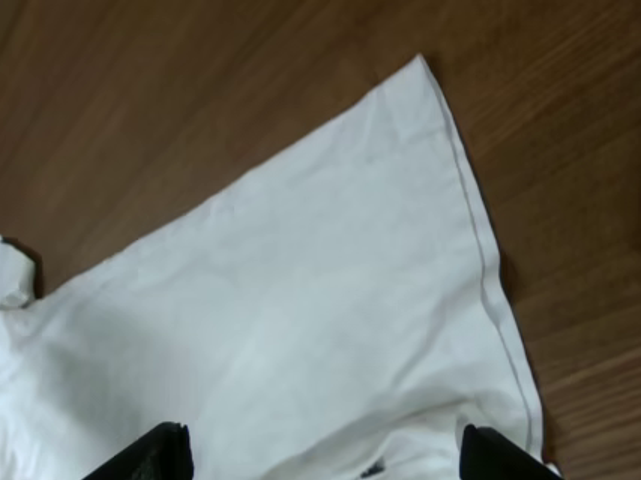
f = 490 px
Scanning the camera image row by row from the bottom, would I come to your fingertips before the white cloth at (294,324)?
Yes
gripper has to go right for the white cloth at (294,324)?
No
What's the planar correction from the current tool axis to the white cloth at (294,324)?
0.022 m left / 0.100 m down
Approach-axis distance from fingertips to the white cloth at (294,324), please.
Around 0.211 m
